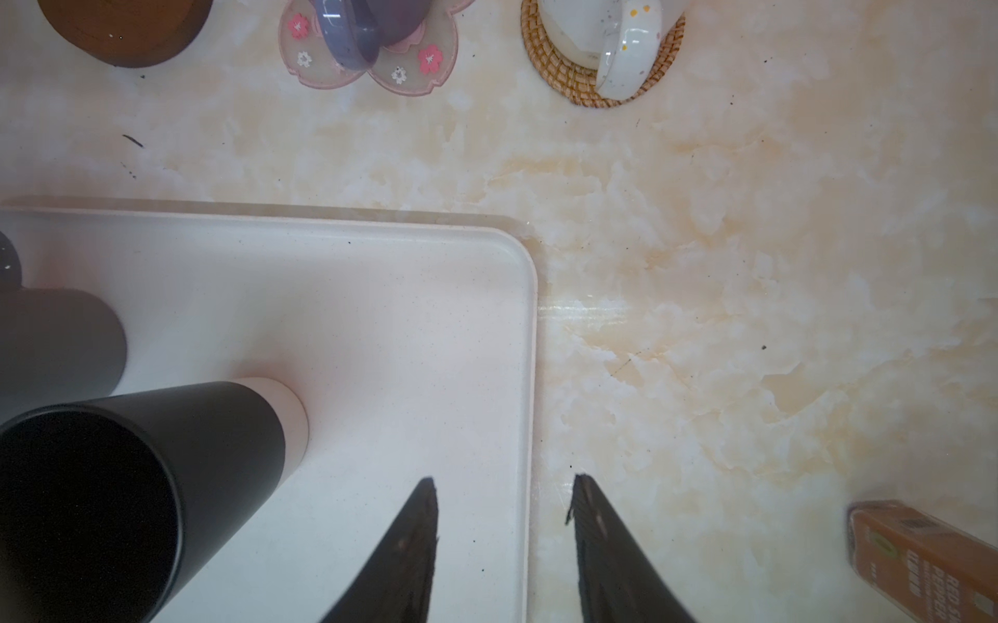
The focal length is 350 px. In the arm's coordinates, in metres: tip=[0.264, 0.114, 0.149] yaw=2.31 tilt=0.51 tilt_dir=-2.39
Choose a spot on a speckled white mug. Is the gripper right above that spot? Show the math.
Speckled white mug: pixel (632, 20)
Spot straight below the gripper: (503, 395)
Offset right in the image ~ 0.052 m
Offset up in the image ~ 0.161 m
Image right, in the arm's axes = (cos(yaw), sin(yaw)) = (cos(2.31), sin(2.31)) = (-0.674, 0.739)
Image up, in the arm's axes = (-sin(yaw), cos(yaw)) = (-0.739, -0.674)
Move = offset right * image right + offset up * image up = 0.052 * (-0.674, 0.739) + 0.161 * (-0.739, -0.674) = (-0.154, -0.070) m
New position = tip + move = (0.264, 0.114) + (-0.154, -0.070) = (0.110, 0.044) m
Length of the move = sqrt((-0.154)**2 + (-0.070)**2) = 0.169 m
Lined up (within 0.02 m)? 0.169 >= 0.02, so no
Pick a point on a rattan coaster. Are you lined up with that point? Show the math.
Rattan coaster: pixel (569, 79)
Spot straight below the gripper: (503, 395)
Offset right in the image ~ 0.043 m
Offset up in the image ~ 0.194 m
Image right, in the arm's axes = (cos(yaw), sin(yaw)) = (cos(2.31), sin(2.31)) = (-0.674, 0.739)
Image up, in the arm's axes = (-sin(yaw), cos(yaw)) = (-0.739, -0.674)
Move = offset right * image right + offset up * image up = 0.043 * (-0.674, 0.739) + 0.194 * (-0.739, -0.674) = (-0.172, -0.099) m
New position = tip + move = (0.264, 0.114) + (-0.172, -0.099) = (0.092, 0.015) m
Length of the move = sqrt((-0.172)**2 + (-0.099)**2) = 0.198 m
Lined up (within 0.02 m)? 0.198 >= 0.02, so no
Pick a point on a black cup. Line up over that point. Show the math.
Black cup: pixel (185, 461)
Spot straight below the gripper: (503, 395)
Offset right in the image ~ -0.119 m
Offset up in the image ~ -0.004 m
Image right, in the arm's axes = (cos(yaw), sin(yaw)) = (cos(2.31), sin(2.31)) = (-0.674, 0.739)
Image up, in the arm's axes = (-sin(yaw), cos(yaw)) = (-0.739, -0.674)
Move = offset right * image right + offset up * image up = -0.119 * (-0.674, 0.739) + (-0.004) * (-0.739, -0.674) = (0.083, -0.085) m
New position = tip + move = (0.264, 0.114) + (0.083, -0.085) = (0.347, 0.029) m
Length of the move = sqrt(0.083**2 + (-0.085)**2) = 0.119 m
Already lined up (within 0.02 m)? 0.119 >= 0.02, so no
